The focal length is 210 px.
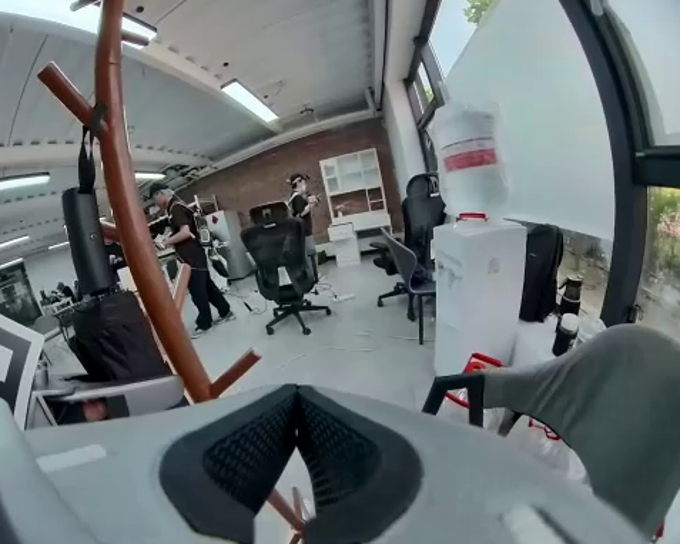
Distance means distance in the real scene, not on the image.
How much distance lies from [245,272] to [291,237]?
9.729ft

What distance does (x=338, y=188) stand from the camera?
12.329 ft

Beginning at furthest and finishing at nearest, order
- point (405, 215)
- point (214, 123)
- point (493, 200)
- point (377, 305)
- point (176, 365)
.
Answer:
1. point (214, 123)
2. point (377, 305)
3. point (405, 215)
4. point (493, 200)
5. point (176, 365)

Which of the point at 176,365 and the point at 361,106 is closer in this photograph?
the point at 176,365

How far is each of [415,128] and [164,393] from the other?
3.42m

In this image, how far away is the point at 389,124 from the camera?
311.4 centimetres

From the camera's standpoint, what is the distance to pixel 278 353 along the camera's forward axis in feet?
5.26

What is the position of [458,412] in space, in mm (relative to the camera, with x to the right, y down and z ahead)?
(344, 383, 517)

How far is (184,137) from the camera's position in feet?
8.91

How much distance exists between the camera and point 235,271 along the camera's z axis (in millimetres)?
3980

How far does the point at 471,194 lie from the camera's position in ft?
2.46

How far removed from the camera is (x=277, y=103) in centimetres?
279.8

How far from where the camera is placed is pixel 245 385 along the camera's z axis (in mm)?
1289

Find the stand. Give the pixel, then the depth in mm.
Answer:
(126, 191), 137 mm

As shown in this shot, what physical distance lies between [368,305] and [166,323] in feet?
6.82

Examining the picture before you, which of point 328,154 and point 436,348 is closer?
point 436,348

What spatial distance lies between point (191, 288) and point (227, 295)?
1.31 meters

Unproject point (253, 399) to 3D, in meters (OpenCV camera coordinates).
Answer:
(-0.038, 0.058, 0.083)
